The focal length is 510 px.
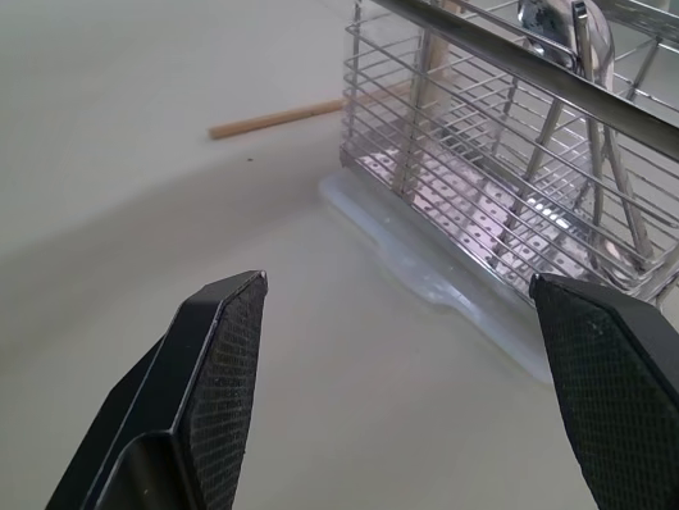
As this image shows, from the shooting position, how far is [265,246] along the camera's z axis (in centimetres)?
31.3

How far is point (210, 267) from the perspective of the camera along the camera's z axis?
0.30m

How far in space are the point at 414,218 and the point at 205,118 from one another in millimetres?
192

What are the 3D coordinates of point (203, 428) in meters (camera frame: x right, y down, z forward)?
(-0.017, 0.022, 0.063)

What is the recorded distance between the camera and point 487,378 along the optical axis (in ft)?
0.85

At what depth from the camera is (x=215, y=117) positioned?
401 mm

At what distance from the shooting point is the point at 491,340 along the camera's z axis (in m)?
0.28

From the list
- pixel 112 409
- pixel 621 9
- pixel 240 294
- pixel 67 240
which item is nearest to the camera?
pixel 112 409

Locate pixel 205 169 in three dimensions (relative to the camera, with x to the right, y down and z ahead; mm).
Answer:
(-95, -61, 357)

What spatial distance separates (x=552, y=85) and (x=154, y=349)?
0.581 ft

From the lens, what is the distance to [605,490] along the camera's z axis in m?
0.07

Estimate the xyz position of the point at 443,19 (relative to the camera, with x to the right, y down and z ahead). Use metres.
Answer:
(0.045, -0.102, 0.219)

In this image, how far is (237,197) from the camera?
0.34m

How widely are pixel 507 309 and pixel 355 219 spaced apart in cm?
11.0

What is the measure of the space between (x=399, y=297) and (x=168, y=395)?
0.781 feet

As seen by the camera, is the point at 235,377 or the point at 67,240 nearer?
the point at 235,377

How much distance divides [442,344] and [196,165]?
0.21 m

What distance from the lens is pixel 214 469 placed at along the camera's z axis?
0.219 feet

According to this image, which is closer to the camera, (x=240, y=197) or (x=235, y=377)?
(x=235, y=377)

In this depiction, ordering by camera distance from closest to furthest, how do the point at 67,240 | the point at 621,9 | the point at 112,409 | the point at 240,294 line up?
the point at 112,409, the point at 240,294, the point at 621,9, the point at 67,240

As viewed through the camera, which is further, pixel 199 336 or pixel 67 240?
pixel 67 240

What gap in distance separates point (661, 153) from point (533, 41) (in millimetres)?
64

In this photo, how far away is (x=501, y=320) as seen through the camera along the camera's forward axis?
0.28 metres
